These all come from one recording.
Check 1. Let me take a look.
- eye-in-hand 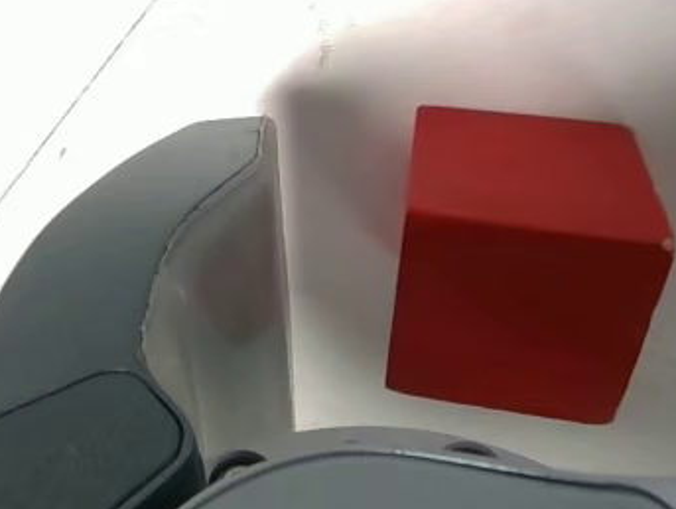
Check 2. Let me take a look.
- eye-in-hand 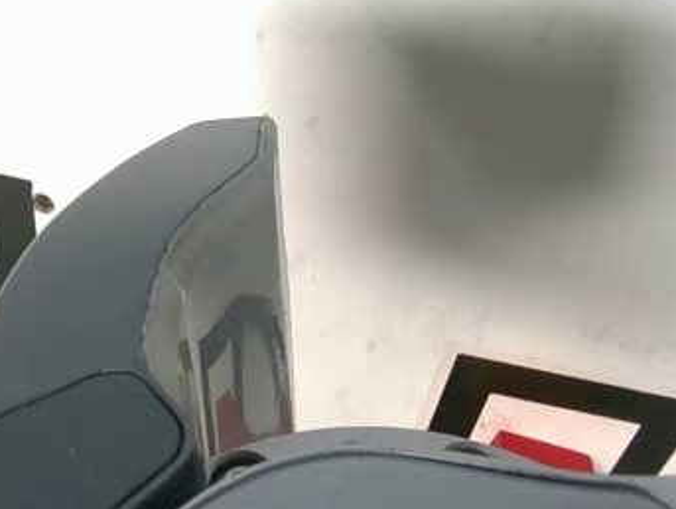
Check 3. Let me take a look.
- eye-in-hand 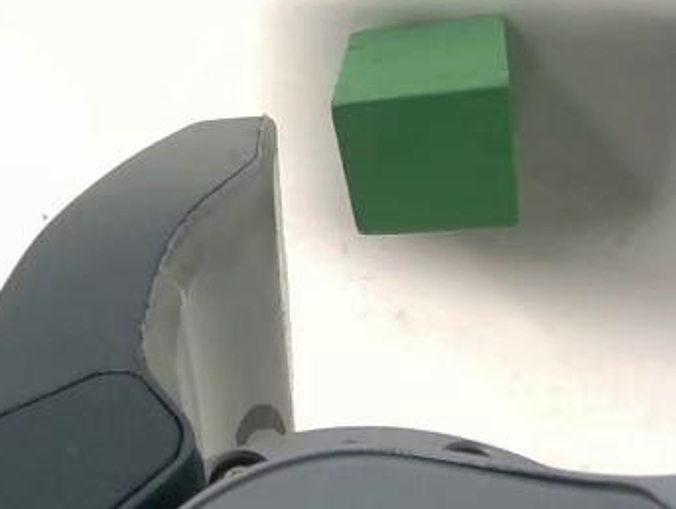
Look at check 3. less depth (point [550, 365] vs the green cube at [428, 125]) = the green cube at [428, 125]
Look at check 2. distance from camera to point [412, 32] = 22.8 centimetres
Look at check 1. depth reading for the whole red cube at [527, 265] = 12.3 centimetres
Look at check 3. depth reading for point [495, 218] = 19.1 centimetres
